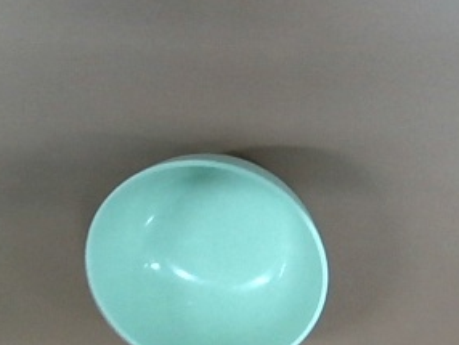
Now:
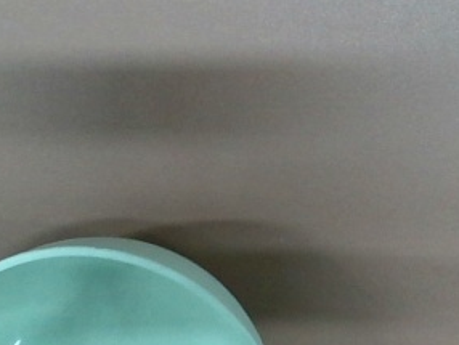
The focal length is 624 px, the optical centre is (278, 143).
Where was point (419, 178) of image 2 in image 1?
[432, 125]
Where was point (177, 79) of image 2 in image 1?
[268, 47]
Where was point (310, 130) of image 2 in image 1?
[359, 87]
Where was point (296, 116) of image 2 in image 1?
[349, 77]
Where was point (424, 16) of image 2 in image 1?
[445, 14]
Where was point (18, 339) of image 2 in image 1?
[149, 217]
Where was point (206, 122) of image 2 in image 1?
[286, 78]
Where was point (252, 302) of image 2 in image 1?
[310, 202]
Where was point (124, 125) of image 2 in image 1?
[229, 77]
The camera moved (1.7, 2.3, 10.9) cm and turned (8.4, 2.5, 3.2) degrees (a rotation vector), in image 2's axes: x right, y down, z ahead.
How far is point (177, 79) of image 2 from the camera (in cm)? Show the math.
In image 1: (268, 47)
Lens distortion: small
Corrected for the turn = (268, 47) rotated by (-8.4, -2.5, -3.2) degrees = (238, 141)
Disparity in y = 141 - 79 = 62 px
Pixels from centre = 141 - 143 = -2 px
Depth = (focal length × move down - pixels from centre × move ahead) / disparity = (624 × 2.3 - (-2) × 10.9) / 62 = (1435.2 - (-21.8)) / 62 = 1457 / 62 = 23.5 cm
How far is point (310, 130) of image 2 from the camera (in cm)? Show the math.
In image 1: (359, 87)
Lens distortion: small
Corrected for the turn = (359, 87) rotated by (-8.4, -2.5, -3.2) degrees = (331, 175)
Disparity in y = 175 - 130 = 45 px
Pixels from centre = 175 - 143 = 32 px
Depth = (focal length × move down - pixels from centre × move ahead) / disparity = (624 × 2.3 - 32 × 10.9) / 45 = (1435.2 - 348.8) / 45 = 1086.4 / 45 = 24.1 cm
